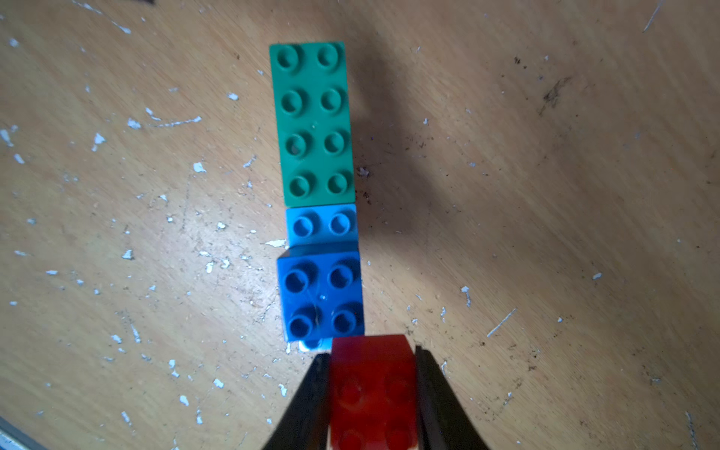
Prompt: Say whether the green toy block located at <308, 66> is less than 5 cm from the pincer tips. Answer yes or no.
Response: No

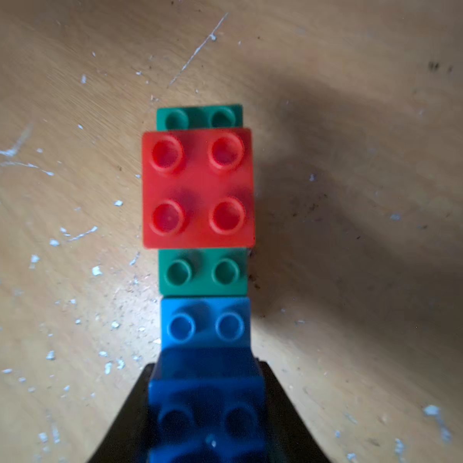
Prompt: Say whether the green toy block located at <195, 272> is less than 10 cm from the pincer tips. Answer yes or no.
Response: Yes

